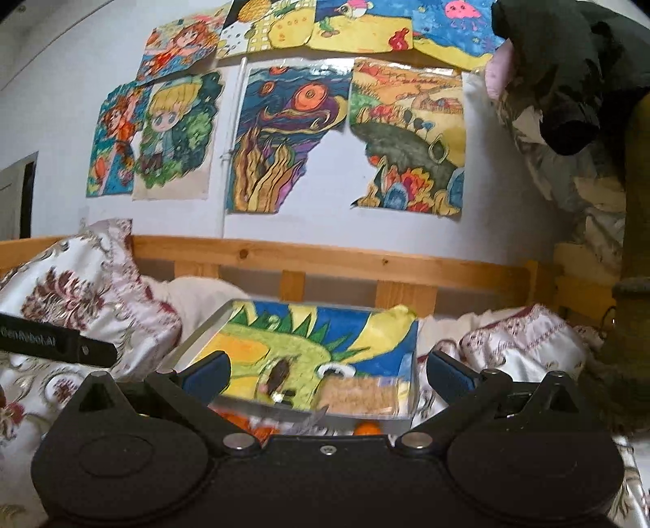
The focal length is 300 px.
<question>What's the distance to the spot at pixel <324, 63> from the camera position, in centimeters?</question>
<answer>58.8 cm</answer>
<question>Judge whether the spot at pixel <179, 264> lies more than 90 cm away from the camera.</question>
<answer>no</answer>
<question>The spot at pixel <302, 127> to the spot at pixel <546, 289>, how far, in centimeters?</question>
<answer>62.6 cm</answer>
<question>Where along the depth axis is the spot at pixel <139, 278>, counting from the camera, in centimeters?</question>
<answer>57.5 cm</answer>
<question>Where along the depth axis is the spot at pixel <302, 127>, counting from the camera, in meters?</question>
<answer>0.618 m</answer>
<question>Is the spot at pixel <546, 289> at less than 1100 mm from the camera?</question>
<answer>yes</answer>
